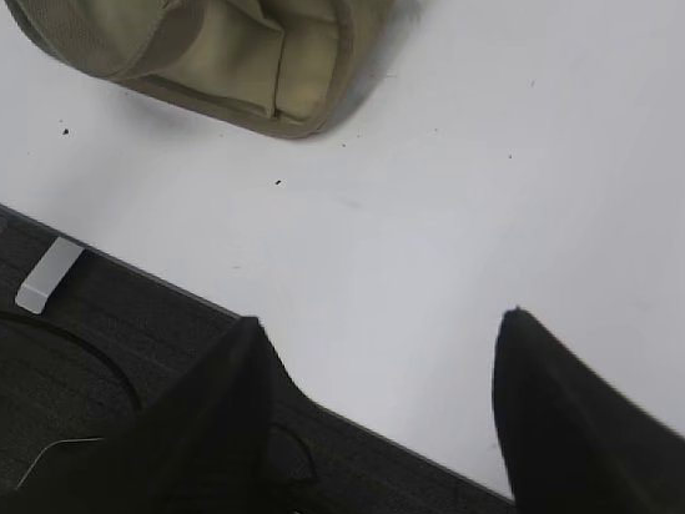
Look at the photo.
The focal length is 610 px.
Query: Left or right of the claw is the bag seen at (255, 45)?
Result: left
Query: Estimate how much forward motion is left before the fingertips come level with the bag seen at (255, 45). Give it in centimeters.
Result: 30.4 centimeters
